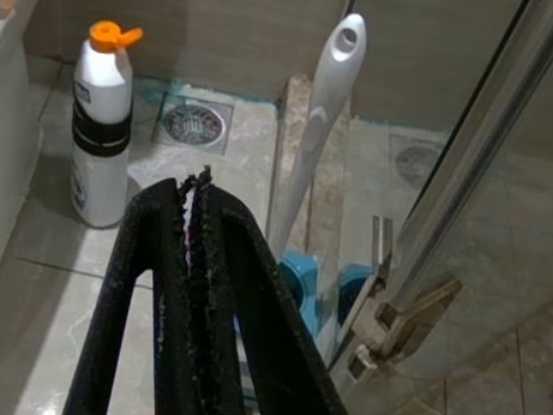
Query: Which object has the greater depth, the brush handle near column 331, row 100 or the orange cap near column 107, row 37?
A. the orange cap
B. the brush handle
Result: A
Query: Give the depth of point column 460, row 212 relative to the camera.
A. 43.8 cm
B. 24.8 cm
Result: A
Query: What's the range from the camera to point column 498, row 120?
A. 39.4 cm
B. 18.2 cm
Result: A
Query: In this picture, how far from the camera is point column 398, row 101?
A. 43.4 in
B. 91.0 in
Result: A
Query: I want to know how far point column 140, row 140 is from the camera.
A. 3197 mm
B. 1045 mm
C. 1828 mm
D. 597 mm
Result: B
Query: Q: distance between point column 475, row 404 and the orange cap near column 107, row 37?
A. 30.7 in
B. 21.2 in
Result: B
